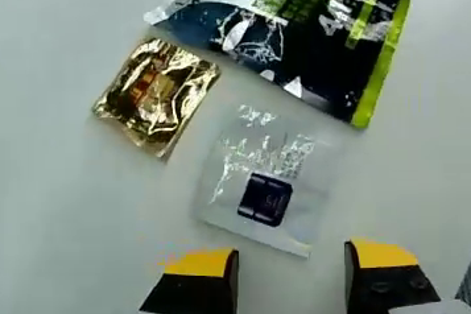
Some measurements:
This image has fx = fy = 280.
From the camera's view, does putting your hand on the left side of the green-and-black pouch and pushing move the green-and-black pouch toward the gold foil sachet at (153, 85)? No
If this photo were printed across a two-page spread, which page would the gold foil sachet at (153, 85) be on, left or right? Left
